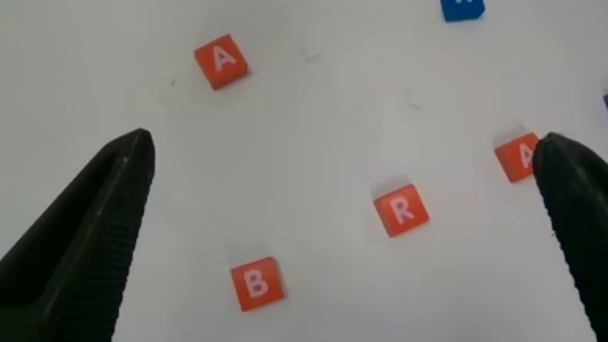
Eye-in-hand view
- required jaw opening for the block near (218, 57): 0.03 meters
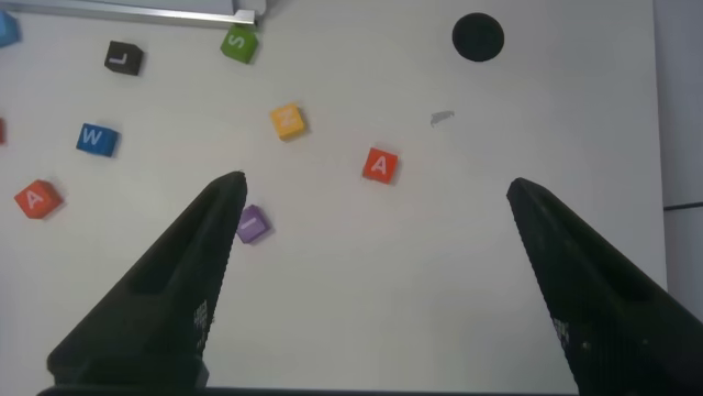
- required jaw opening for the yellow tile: 0.03 meters
